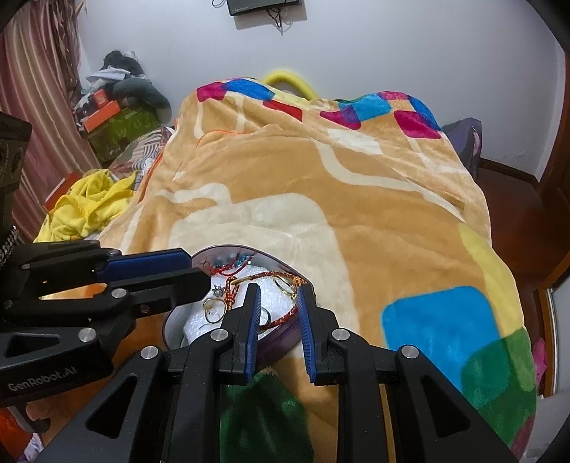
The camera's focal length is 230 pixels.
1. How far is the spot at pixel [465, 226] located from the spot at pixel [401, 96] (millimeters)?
Approximately 510 mm.
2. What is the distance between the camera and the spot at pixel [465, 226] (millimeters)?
Depth: 190 mm.
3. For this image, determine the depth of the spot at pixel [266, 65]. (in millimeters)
1088 mm, roughly.
